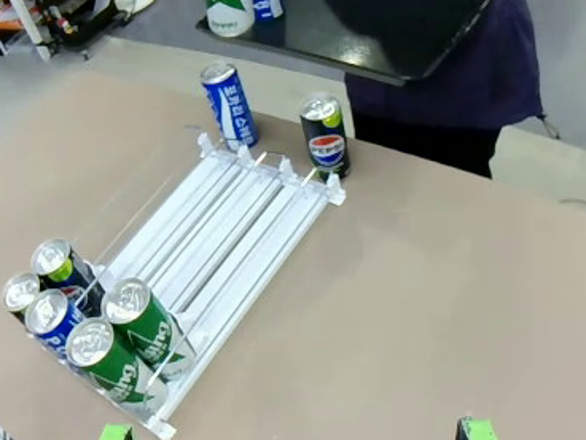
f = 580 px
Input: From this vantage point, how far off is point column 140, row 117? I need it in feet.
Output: 3.2
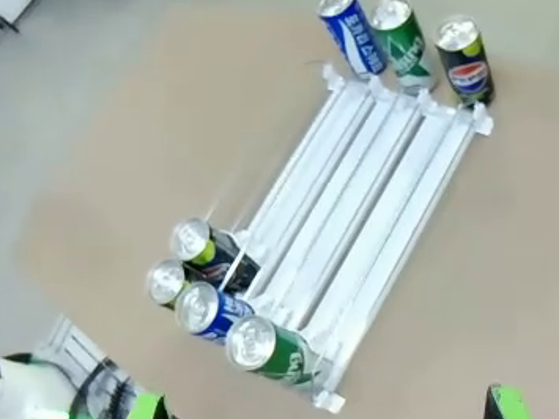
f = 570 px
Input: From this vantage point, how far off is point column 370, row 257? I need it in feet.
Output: 2.1
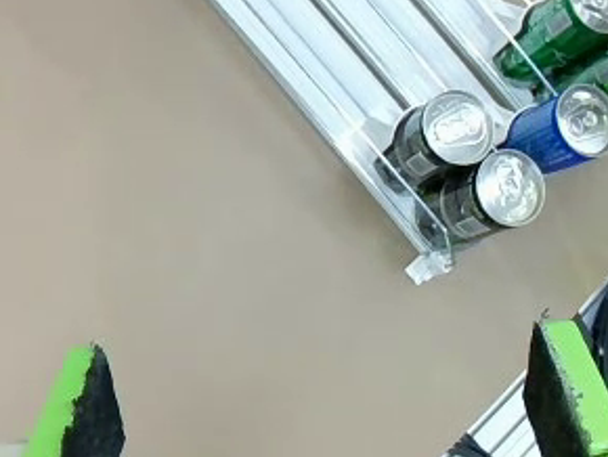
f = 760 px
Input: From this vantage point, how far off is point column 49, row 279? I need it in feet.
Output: 1.8
